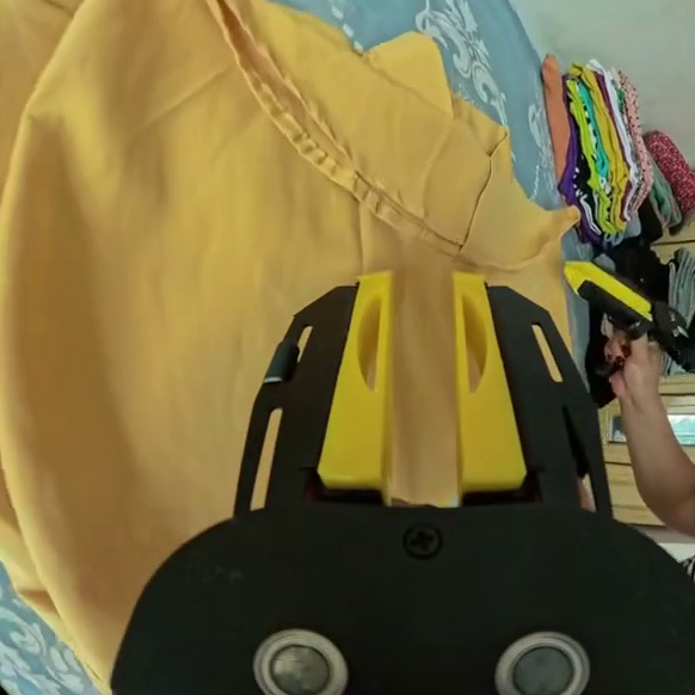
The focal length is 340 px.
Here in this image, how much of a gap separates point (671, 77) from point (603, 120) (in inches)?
25.38

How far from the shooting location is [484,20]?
17.93 inches

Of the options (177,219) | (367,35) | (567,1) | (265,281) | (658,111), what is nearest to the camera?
(177,219)

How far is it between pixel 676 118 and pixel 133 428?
2185 mm

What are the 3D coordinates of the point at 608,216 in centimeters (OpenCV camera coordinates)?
(95.1, -45.9, 91.1)

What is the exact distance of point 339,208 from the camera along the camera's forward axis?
0.243m

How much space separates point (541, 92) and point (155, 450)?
4.257 feet

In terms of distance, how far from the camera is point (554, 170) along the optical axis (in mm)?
824

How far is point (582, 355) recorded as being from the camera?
1.074 metres

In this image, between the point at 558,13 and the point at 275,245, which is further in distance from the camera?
the point at 558,13

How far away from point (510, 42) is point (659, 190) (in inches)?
44.96

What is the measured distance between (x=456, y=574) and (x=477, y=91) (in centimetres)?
65.2

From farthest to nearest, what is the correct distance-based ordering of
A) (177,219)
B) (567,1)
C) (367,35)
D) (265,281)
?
(567,1)
(367,35)
(265,281)
(177,219)

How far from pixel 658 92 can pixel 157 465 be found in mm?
1938

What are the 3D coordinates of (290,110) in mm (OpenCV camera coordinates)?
(-48, -162, 198)

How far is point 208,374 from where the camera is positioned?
7.78 inches

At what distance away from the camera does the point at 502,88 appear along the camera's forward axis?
1.708ft

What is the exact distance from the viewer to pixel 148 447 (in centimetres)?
17.6

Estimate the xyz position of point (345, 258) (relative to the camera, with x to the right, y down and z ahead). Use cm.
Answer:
(-0.2, -6.7, 24.9)

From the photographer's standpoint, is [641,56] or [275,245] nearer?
[275,245]

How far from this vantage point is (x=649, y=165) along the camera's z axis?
651 millimetres

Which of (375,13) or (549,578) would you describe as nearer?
(549,578)

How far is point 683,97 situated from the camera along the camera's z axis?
0.689 metres
